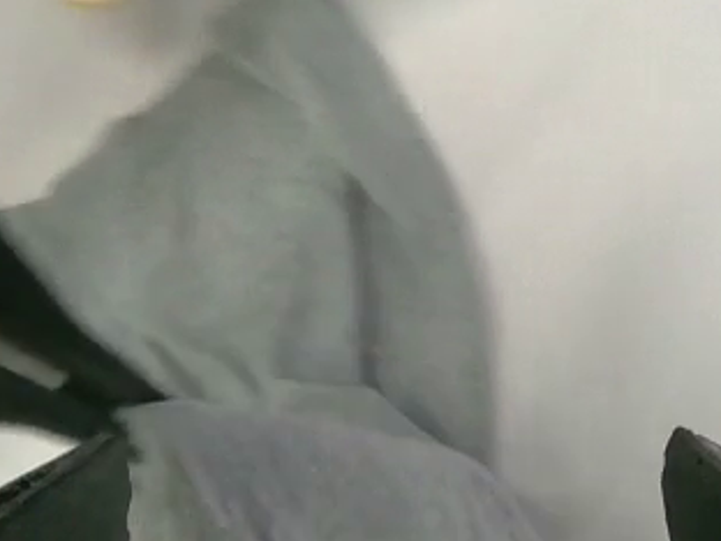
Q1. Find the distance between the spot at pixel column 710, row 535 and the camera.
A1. 12.0 cm.

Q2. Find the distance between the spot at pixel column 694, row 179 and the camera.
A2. 45.6 cm.

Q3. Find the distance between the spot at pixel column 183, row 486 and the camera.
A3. 19.8 cm.

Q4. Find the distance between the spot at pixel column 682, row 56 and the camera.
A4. 49.0 cm.

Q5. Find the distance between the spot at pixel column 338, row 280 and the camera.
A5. 50.5 cm.

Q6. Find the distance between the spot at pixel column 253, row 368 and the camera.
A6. 49.9 cm.

